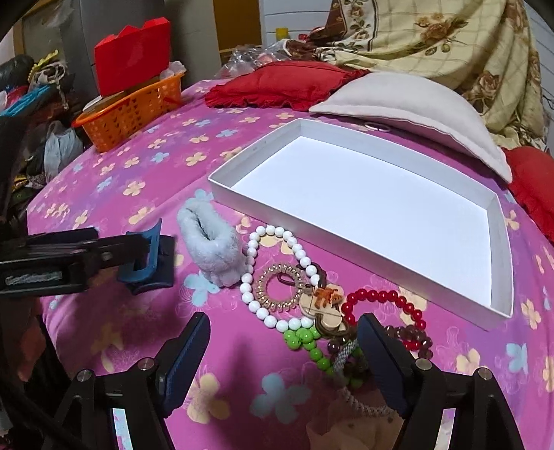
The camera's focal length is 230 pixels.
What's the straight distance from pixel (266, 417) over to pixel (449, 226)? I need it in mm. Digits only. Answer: 274
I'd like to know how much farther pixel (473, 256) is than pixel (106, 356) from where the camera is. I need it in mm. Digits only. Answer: 50
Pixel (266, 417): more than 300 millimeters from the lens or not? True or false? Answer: False
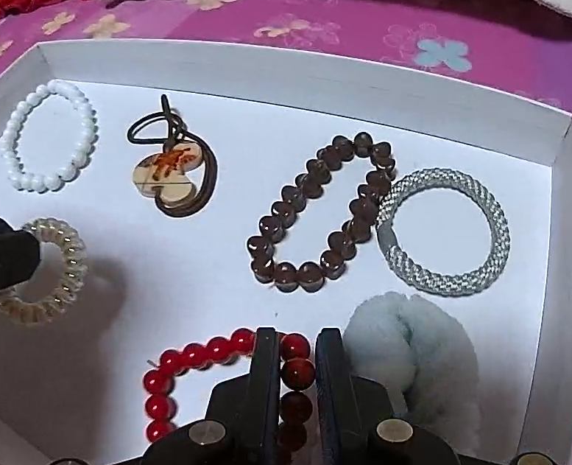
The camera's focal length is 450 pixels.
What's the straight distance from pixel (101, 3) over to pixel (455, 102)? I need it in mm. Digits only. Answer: 347
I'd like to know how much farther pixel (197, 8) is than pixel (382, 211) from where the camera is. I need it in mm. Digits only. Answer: 146
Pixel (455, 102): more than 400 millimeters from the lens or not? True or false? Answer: False
